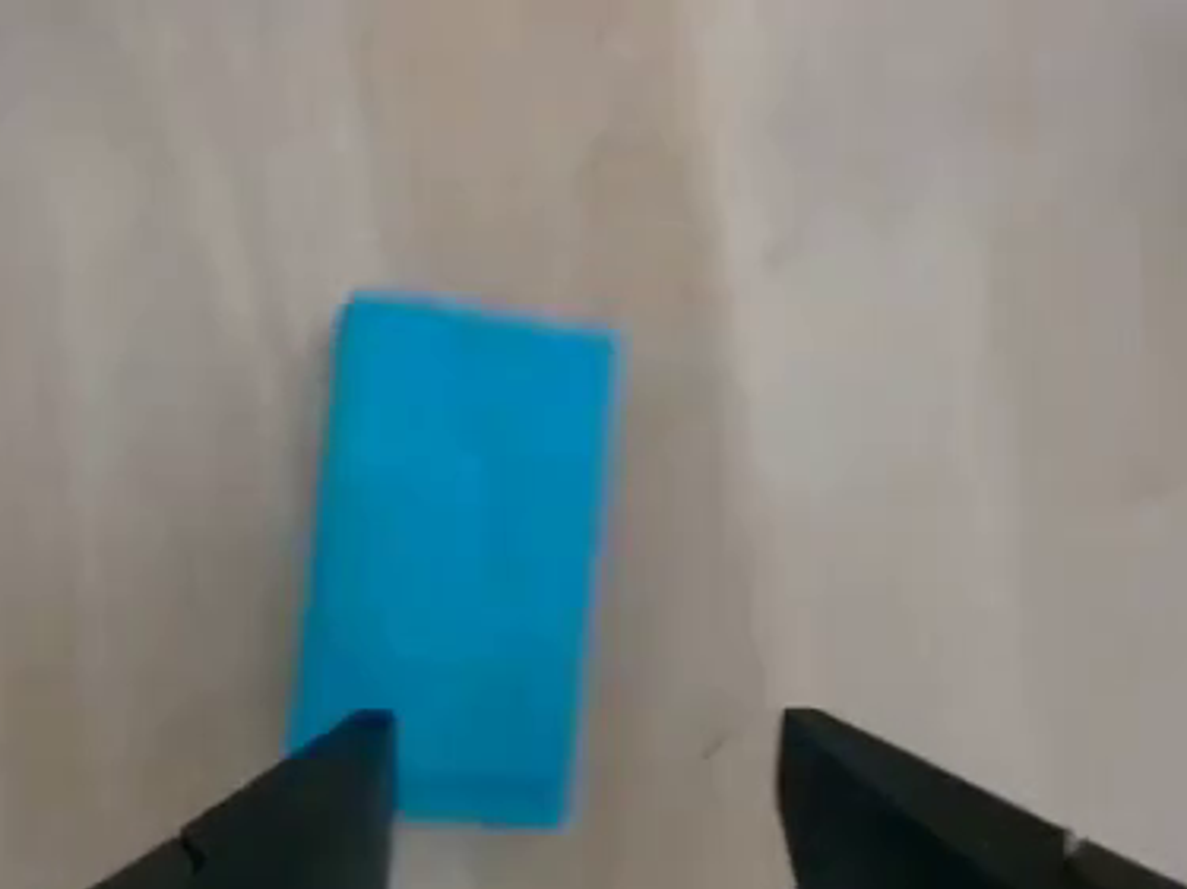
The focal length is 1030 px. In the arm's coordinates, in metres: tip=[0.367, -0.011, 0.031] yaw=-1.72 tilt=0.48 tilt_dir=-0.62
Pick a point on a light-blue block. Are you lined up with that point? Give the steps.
Light-blue block: at (457, 555)
Spot straight below the gripper: (539, 734)
Offset right in the image ≈ -0.010 m
Offset up in the image ≈ 0.022 m
Image right, in the arm's axes = (cos(yaw), sin(yaw)) = (cos(-1.72), sin(-1.72)) = (-0.149, -0.989)
Image up, in the arm's axes = (-sin(yaw), cos(yaw)) = (0.989, -0.149)
Move = offset right × image right + offset up × image up = -0.010 × (-0.149, -0.989) + 0.022 × (0.989, -0.149) = (0.023, 0.007) m
Goal = tip + move = (0.367, -0.011) + (0.023, 0.007) = (0.390, -0.004) m
Distance to move = √(0.023² + 0.007²) = 0.024 m
Lined up (within 0.02 m)? 0.024 ≥ 0.02, so no
